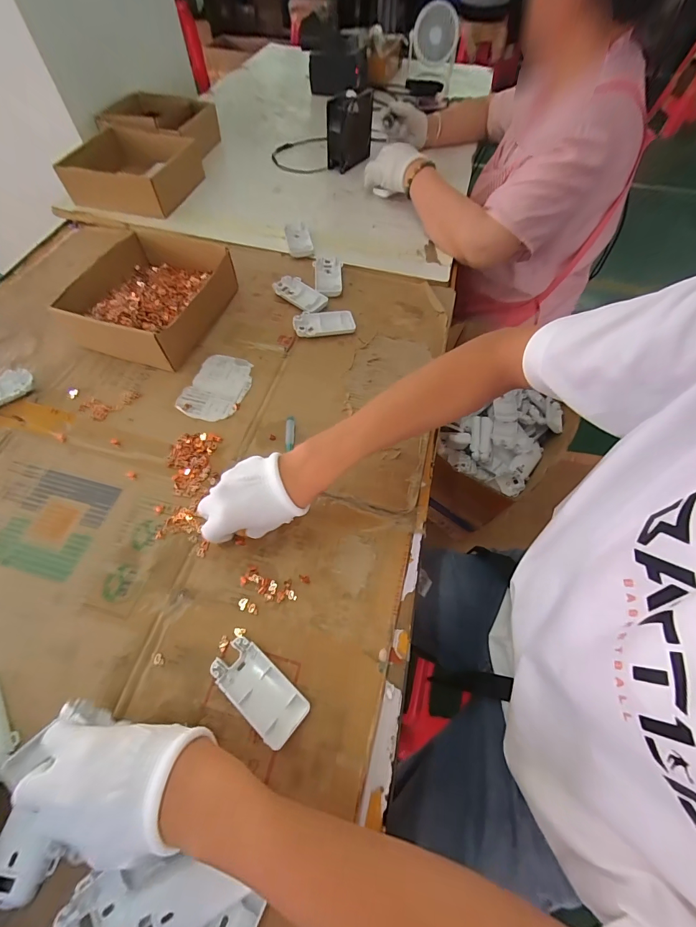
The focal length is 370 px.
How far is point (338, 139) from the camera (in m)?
0.765
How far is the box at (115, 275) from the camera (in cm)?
57.7
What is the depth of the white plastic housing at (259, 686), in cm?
35.0
